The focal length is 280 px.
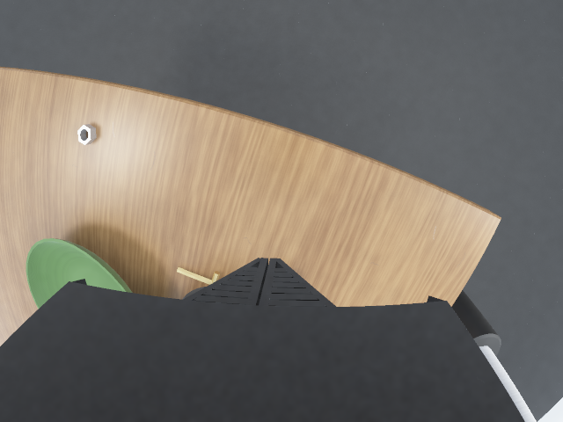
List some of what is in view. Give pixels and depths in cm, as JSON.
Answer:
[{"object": "nut", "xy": [83, 134], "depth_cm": 20.5}, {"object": "hex key", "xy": [198, 276], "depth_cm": 24.6}]

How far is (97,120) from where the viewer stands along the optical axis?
205mm

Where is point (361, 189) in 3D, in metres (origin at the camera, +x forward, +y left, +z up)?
(0.215, -0.063, 0.017)

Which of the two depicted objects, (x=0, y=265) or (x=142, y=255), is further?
(x=0, y=265)

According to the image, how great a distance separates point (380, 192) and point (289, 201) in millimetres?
73

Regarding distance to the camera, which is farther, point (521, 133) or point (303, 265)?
point (521, 133)

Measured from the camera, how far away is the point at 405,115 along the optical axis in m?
0.937

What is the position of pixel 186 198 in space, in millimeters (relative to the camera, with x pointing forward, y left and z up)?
(225, 79, 11)

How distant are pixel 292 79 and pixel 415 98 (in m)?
0.464

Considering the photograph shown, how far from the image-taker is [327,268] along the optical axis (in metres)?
0.240

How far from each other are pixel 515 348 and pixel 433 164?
162.7cm

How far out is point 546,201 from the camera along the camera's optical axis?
3.276ft

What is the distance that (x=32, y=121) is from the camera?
20.5 centimetres

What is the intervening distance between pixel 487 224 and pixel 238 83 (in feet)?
3.034

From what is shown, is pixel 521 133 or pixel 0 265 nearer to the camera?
pixel 0 265

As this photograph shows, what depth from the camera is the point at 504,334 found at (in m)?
1.296

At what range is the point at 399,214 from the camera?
0.723 feet

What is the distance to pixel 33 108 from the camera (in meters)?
0.201
